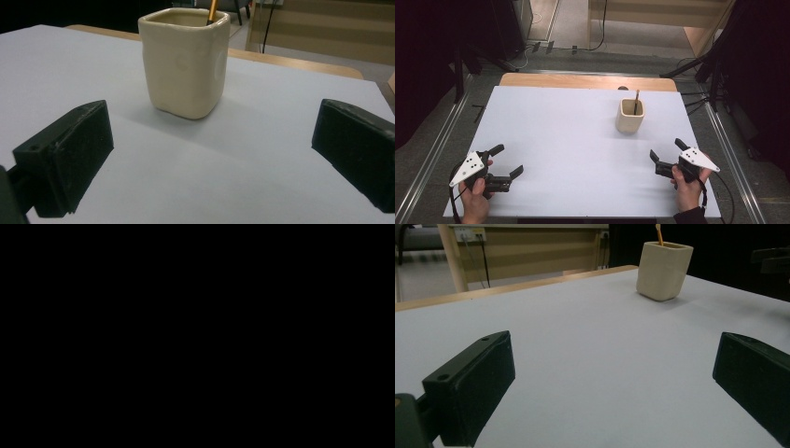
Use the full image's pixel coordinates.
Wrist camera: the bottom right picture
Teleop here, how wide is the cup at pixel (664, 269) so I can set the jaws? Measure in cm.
It measures about 9.8 centimeters.
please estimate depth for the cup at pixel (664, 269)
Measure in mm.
Looks like 396 millimeters.
